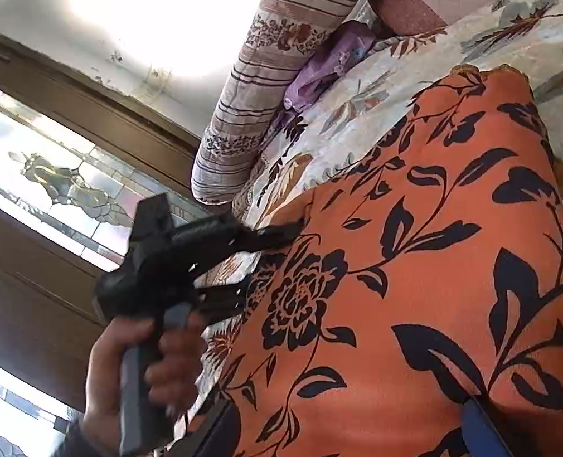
The striped bolster at 286,49 and the spot at pixel 192,177 sit about 435 millimetres from each other.
Between the spot at pixel 510,218 and the purple cloth at 325,66, the distance is 539 millimetres.
From the lens, the striped bolster at 286,49 is about 531 millimetres away.
The depth of the purple cloth at 325,66 exceeds that of the spot at pixel 373,223 by 376 millimetres.
